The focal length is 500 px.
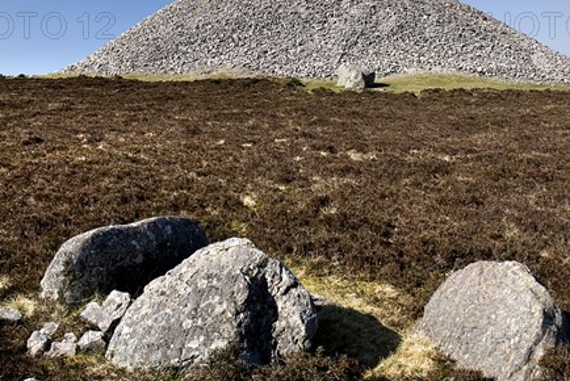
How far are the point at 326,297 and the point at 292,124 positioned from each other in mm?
23270

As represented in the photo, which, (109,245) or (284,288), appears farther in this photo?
(109,245)

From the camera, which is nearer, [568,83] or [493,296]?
[493,296]

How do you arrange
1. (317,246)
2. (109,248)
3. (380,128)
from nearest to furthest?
(109,248), (317,246), (380,128)

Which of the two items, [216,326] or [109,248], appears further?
[109,248]

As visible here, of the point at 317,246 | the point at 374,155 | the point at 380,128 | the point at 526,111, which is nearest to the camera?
the point at 317,246

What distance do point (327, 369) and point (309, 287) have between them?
3555 millimetres

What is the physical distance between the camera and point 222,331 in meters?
7.80

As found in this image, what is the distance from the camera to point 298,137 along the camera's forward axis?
27.9m

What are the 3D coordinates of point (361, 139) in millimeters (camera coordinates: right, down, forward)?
(4253, -2798, 27278)

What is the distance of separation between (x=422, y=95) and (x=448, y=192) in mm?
34559

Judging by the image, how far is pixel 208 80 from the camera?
192 ft

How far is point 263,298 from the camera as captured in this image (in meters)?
8.15

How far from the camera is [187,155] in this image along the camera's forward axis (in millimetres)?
22967

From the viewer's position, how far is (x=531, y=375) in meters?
7.22

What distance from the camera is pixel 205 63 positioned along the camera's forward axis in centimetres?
7371

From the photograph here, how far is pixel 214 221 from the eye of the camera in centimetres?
1476

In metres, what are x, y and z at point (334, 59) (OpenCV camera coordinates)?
(7.26, -19.22, 72.40)

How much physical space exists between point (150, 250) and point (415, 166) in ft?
46.2

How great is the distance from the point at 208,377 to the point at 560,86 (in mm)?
66999

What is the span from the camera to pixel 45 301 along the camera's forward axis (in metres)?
9.89

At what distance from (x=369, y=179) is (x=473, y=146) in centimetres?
983

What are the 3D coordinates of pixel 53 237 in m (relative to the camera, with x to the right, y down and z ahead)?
(-5.81, 1.16, 13.22)
